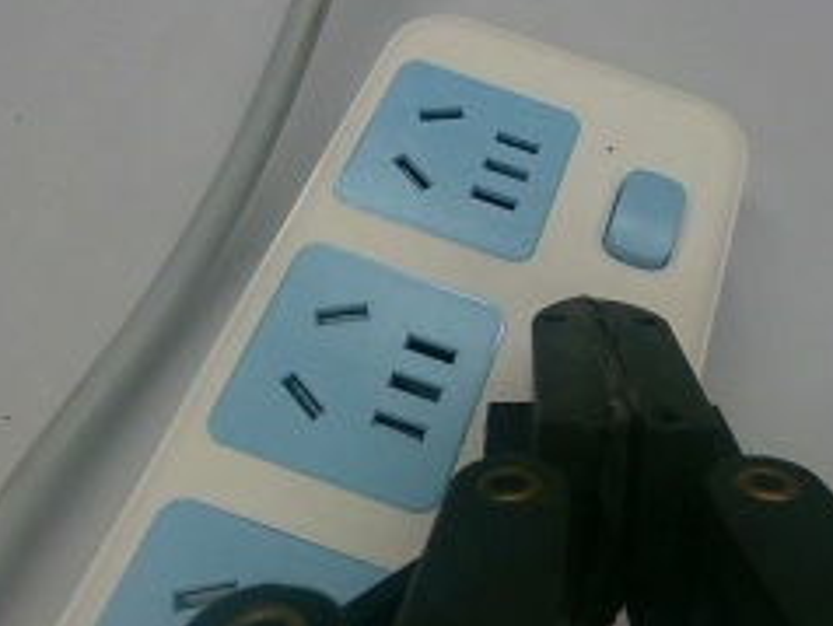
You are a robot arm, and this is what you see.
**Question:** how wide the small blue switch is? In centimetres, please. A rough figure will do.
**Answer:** 1 cm

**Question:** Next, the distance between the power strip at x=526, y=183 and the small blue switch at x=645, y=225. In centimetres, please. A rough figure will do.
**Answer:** 2 cm

